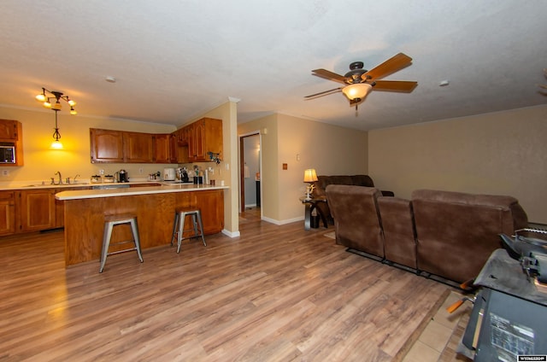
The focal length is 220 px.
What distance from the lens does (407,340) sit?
1624mm

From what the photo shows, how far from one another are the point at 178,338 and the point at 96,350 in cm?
53

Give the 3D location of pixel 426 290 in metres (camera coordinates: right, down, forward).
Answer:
(1.56, 1.13, 2.28)

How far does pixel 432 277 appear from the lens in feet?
8.29

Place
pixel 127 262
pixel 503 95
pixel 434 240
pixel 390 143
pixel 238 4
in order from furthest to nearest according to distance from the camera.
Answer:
pixel 390 143 → pixel 503 95 → pixel 127 262 → pixel 434 240 → pixel 238 4

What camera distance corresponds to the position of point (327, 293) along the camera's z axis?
2.23 m

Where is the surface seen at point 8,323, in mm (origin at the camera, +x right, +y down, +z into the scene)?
(-2140, 1151, 1803)

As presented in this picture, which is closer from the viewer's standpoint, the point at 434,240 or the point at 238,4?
the point at 238,4

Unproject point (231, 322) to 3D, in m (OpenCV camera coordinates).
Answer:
(-0.35, 1.16, 1.83)

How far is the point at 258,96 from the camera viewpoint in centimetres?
379

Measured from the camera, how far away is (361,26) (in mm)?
1977

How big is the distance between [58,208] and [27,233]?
71 cm

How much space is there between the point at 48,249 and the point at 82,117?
3045mm

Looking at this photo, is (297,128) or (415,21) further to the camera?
(297,128)

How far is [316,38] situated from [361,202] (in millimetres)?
1917

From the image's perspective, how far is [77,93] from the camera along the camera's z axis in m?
3.58

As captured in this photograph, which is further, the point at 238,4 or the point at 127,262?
the point at 127,262

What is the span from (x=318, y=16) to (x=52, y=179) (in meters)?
5.98

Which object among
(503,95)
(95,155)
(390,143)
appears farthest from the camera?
(390,143)

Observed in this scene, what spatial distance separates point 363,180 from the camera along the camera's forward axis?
6.55 m

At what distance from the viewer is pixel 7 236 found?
4078mm

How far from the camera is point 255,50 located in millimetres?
2357

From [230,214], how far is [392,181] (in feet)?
17.5
